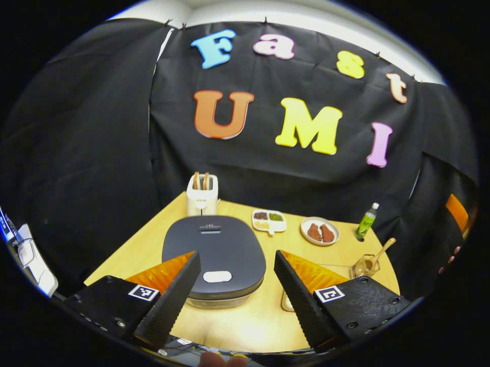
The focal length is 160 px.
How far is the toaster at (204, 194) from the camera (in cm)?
57.3
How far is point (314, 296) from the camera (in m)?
0.065
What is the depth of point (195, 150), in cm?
82.8
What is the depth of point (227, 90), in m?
0.682
